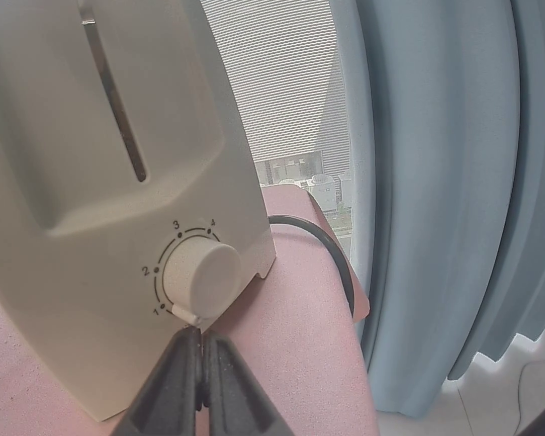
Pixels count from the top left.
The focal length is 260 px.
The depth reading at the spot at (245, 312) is 12.8 cm.
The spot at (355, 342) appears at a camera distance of 10.8 cm.
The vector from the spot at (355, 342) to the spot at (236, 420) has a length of 6.8 cm.
